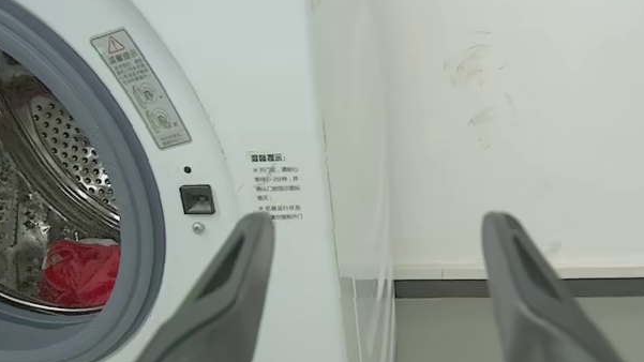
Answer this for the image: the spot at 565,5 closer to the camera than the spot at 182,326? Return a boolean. False
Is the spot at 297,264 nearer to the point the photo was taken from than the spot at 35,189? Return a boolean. True
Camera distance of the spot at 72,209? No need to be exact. 86 cm
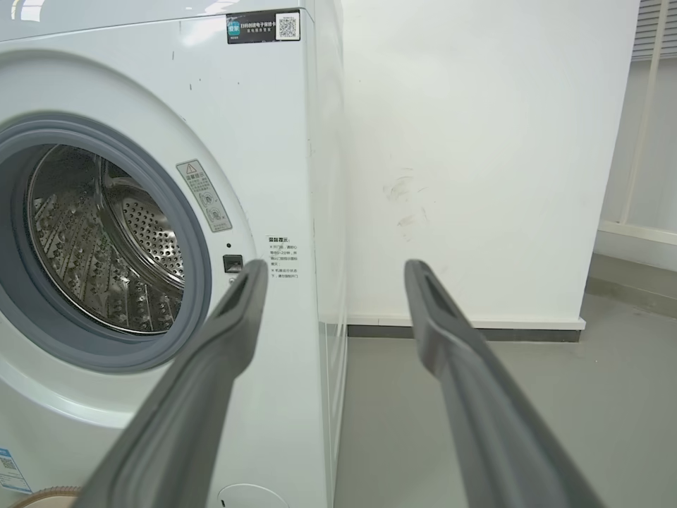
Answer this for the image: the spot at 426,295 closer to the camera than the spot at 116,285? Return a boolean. True
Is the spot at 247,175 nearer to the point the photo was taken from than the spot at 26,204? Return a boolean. True
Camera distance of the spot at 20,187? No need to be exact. 47 cm
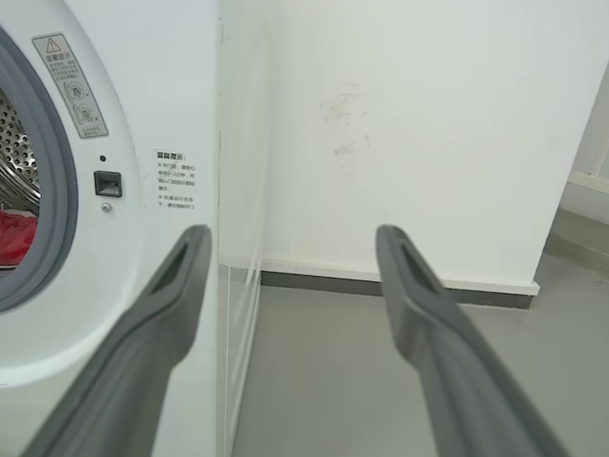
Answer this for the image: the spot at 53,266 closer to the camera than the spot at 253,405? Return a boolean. True
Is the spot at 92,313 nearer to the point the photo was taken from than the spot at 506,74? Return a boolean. True
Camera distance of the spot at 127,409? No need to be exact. 7 cm
